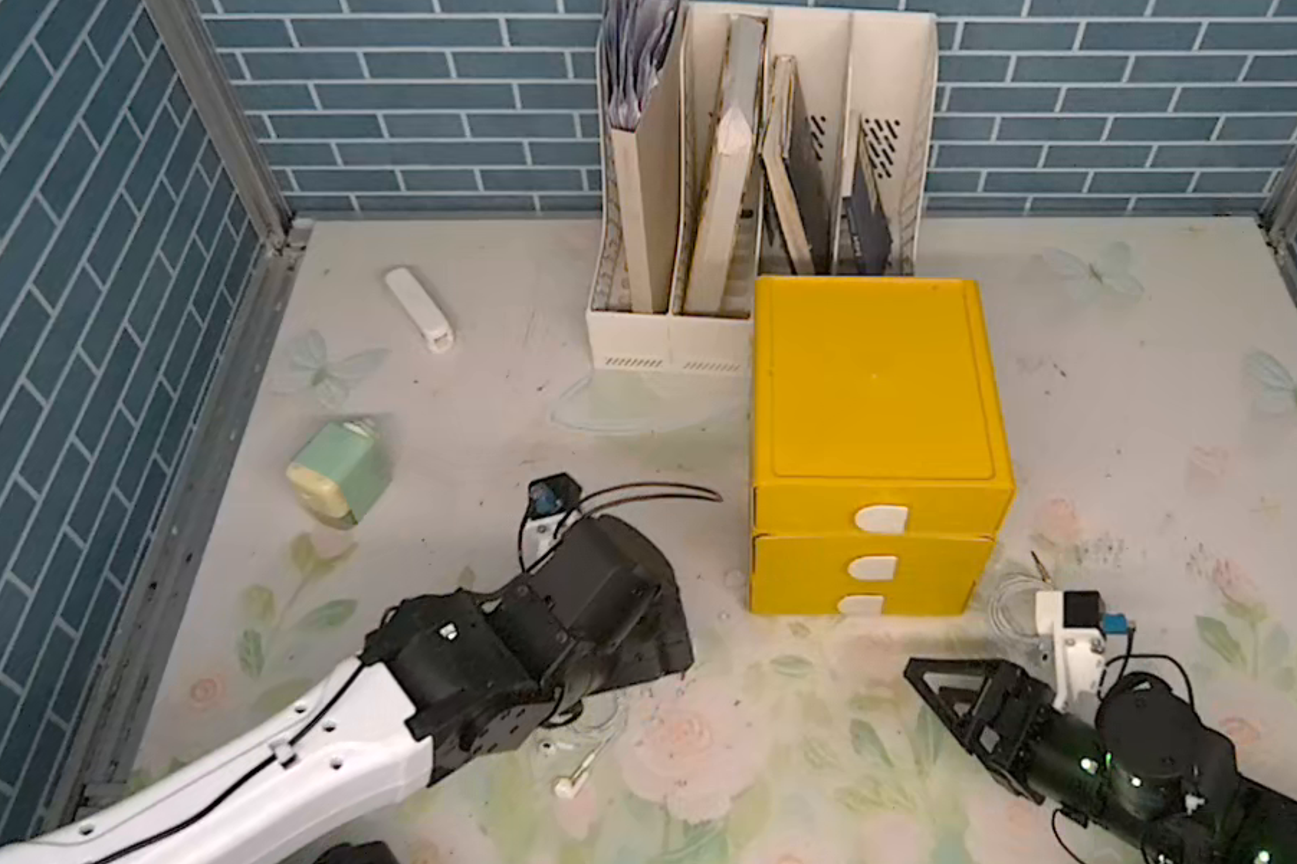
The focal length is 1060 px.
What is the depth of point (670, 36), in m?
0.95
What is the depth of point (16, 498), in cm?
82.1
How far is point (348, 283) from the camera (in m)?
1.18
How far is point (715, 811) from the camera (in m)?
0.82
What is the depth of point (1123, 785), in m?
0.64
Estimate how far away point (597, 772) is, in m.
0.84
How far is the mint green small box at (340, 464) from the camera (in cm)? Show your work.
Edges: (316, 511), (363, 418)
Physical size ≈ 9.3 cm
Apparent size = √((363 − 316)² + (511 − 418)²) = 104 px
Depth = focal length × physical size / apparent size = 1060 × 9.3 / 104 = 94.8 cm
